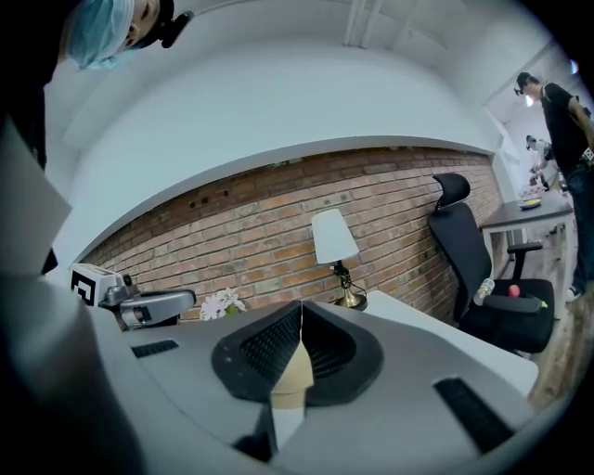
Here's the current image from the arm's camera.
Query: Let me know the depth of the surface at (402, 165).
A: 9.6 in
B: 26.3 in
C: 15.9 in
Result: B
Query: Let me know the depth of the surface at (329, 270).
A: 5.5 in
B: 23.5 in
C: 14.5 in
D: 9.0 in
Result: B
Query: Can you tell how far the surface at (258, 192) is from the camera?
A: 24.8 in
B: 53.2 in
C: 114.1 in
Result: A
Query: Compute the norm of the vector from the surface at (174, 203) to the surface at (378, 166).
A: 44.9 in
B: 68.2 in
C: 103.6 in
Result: A
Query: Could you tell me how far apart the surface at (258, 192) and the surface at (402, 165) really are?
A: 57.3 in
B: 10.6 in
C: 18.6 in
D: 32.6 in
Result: D
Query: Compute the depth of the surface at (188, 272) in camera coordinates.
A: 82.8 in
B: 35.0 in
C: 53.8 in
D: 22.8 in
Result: D
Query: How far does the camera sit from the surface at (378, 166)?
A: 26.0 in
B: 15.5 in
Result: A
